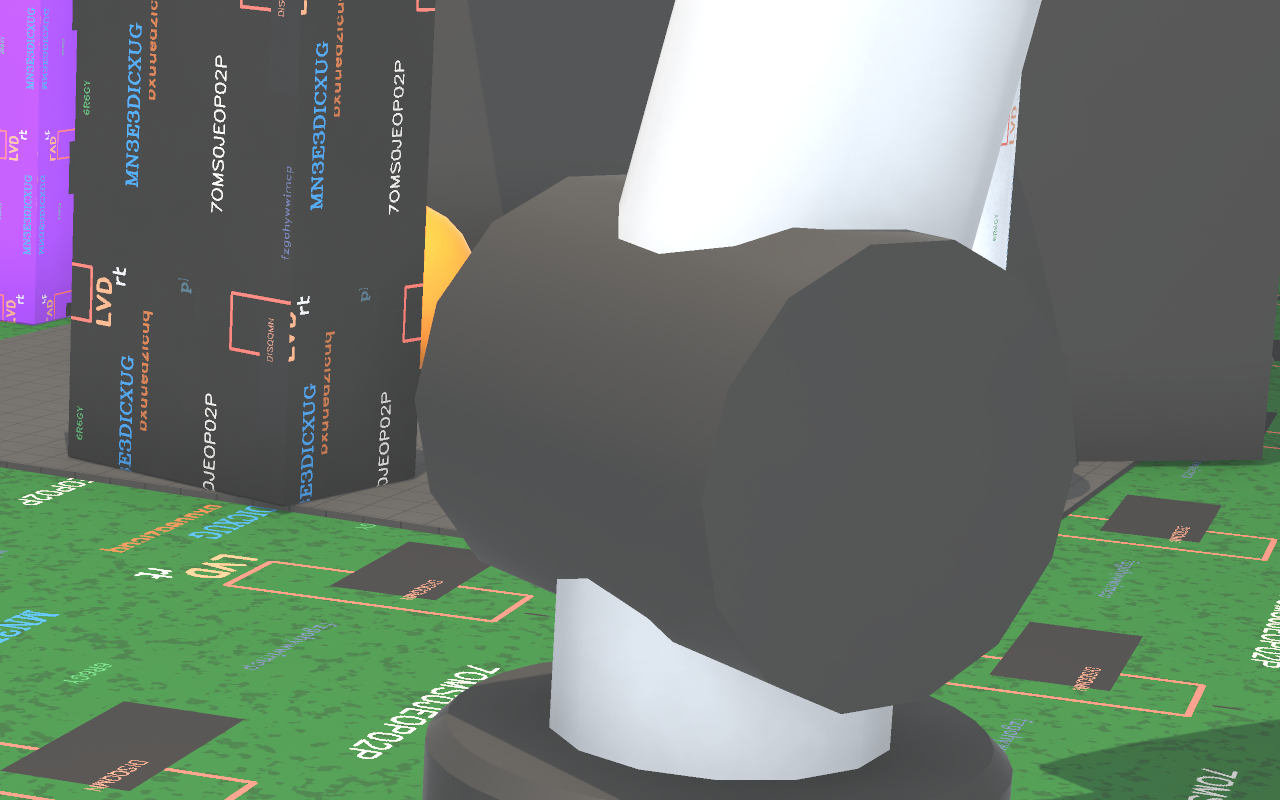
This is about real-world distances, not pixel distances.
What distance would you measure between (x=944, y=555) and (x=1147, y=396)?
0.501 metres

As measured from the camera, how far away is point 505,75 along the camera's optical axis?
145.3 cm

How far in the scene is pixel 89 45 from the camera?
3.074ft

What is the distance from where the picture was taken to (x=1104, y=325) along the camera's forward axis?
40.96 inches

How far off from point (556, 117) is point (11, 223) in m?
0.340

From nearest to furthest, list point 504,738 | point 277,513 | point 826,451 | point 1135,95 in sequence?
point 826,451 → point 504,738 → point 277,513 → point 1135,95

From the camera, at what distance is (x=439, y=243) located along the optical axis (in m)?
1.112

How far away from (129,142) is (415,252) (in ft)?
0.305

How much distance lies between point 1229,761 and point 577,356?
0.236 metres

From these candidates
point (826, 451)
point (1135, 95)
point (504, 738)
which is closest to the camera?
point (826, 451)

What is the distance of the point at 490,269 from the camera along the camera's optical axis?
59.8 cm

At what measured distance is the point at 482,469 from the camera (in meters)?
0.590

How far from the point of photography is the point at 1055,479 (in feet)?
1.895

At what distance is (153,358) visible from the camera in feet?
3.075

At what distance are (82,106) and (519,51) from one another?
529mm

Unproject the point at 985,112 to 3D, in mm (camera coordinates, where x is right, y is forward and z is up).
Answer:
(64, 571, 54)

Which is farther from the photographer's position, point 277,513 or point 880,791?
point 277,513

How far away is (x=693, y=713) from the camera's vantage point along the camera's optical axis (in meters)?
0.569

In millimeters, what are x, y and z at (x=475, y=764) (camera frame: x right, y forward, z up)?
(-31, 575, -68)

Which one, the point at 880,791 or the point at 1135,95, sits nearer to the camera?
the point at 880,791

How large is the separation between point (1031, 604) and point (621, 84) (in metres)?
0.659

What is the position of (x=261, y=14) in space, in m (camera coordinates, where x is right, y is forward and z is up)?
(-0.110, 0.895, 0.112)

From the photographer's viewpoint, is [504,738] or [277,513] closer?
[504,738]
